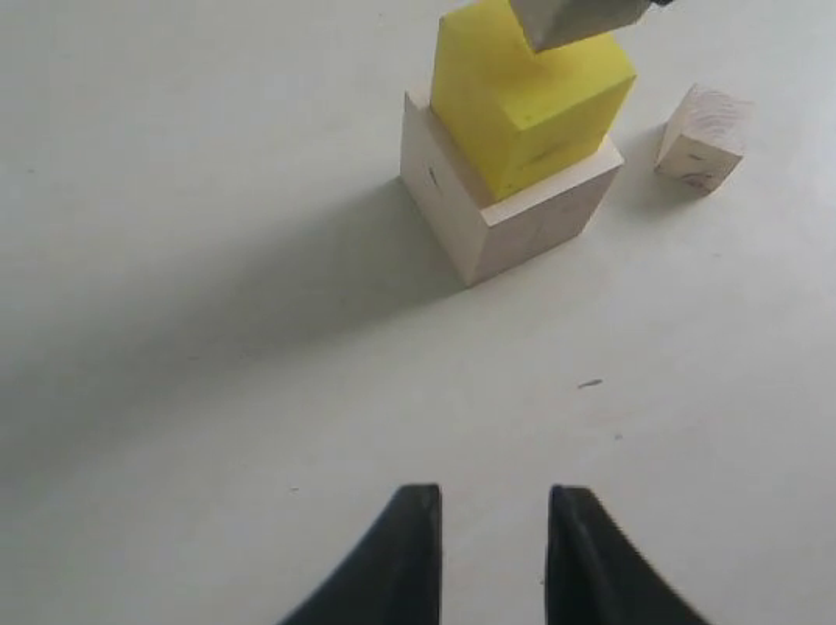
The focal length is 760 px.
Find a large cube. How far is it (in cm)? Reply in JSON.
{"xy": [489, 237], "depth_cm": 36.7}
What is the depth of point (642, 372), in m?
0.43
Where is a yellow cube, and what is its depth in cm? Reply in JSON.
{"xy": [523, 112], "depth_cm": 30.4}
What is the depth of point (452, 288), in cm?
42.7
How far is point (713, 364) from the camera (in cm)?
43.4
